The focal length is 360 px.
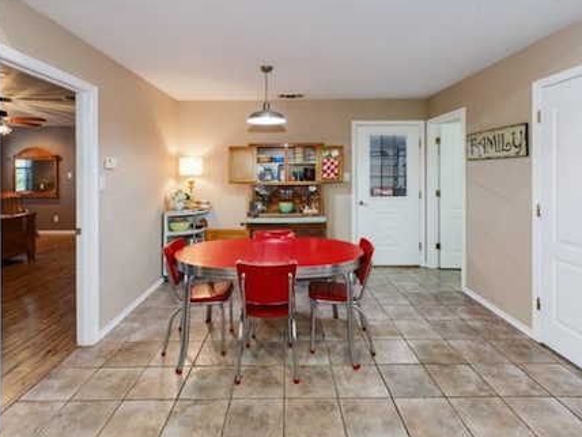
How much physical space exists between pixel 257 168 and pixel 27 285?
3108mm

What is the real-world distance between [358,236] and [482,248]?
5.64ft

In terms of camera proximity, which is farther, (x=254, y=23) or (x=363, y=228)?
(x=363, y=228)

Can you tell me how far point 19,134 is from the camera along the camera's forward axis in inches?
332

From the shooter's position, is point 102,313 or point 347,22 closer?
point 347,22

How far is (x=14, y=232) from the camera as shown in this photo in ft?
18.2

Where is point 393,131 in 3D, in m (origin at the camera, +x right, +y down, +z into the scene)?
(1.44, -1.22, 4.91)

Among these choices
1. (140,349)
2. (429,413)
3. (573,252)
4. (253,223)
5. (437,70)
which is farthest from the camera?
(253,223)

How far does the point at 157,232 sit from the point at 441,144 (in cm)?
380

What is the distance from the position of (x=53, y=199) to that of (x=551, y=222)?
9486 millimetres

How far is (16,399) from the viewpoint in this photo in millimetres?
2327

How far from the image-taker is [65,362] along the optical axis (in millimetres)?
2737

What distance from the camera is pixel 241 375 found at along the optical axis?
2.48m

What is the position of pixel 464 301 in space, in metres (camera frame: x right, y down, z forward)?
(1.81, 0.85, 3.74)

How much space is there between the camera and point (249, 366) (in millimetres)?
2577

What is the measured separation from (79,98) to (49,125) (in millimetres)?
6696

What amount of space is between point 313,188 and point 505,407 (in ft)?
11.3

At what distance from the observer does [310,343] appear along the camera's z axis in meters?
2.86

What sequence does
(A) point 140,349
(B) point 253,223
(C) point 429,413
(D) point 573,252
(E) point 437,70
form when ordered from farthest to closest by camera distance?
(B) point 253,223, (E) point 437,70, (A) point 140,349, (D) point 573,252, (C) point 429,413

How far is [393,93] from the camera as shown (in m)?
4.47

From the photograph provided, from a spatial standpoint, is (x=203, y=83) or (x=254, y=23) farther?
(x=203, y=83)

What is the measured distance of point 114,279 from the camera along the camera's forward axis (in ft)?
11.0

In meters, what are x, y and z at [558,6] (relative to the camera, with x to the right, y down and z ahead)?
(1.65, -1.30, 2.07)
